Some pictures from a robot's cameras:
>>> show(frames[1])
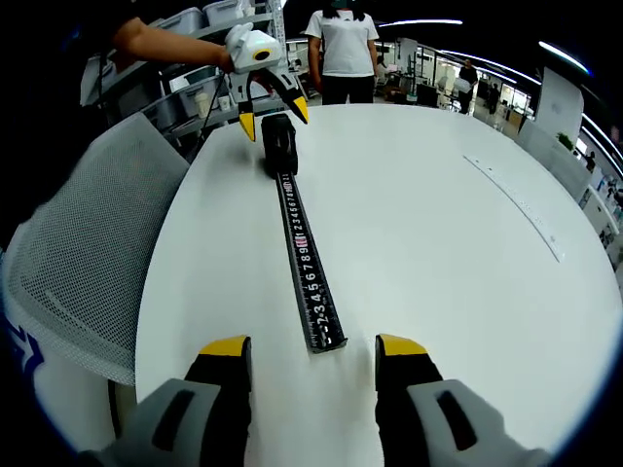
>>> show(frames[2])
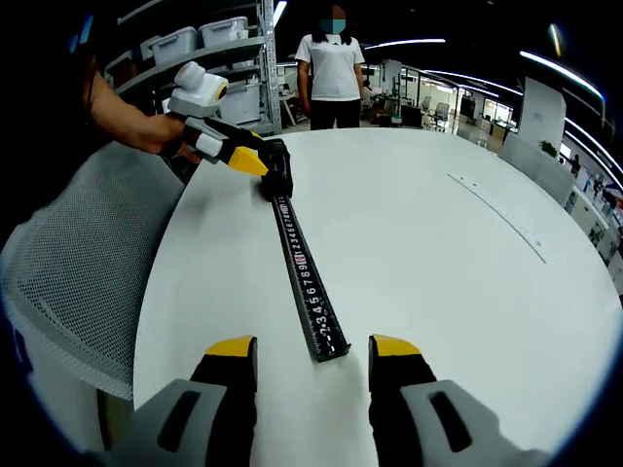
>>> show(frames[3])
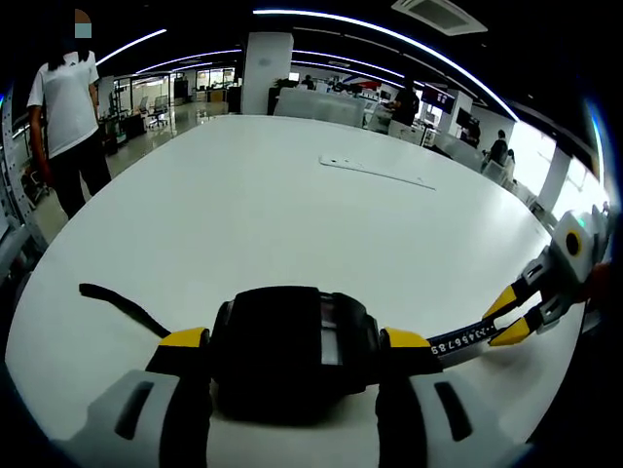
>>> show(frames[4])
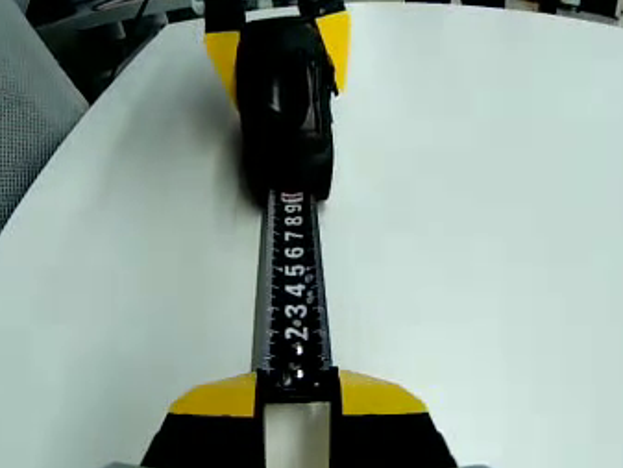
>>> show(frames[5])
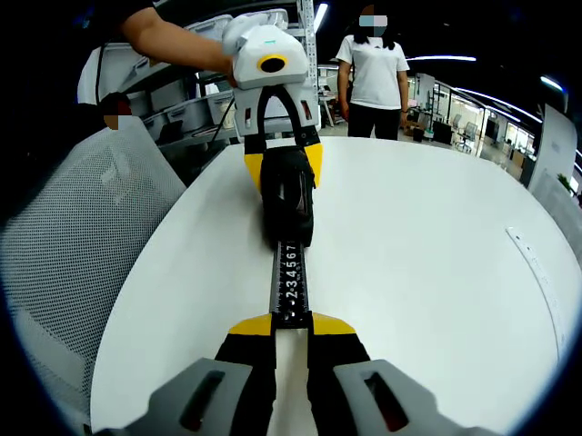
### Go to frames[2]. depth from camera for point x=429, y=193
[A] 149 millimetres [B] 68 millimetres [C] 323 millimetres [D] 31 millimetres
[C] 323 millimetres

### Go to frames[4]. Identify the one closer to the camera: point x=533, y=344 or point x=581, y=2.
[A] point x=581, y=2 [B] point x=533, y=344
[B] point x=533, y=344

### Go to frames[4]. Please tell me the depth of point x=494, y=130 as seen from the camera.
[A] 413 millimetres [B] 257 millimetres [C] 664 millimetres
[B] 257 millimetres

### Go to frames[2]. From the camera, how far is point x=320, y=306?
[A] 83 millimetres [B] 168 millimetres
[B] 168 millimetres

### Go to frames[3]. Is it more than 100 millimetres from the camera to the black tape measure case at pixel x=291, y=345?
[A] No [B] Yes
[A] No

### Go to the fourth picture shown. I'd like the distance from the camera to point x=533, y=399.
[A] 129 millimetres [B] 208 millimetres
[A] 129 millimetres

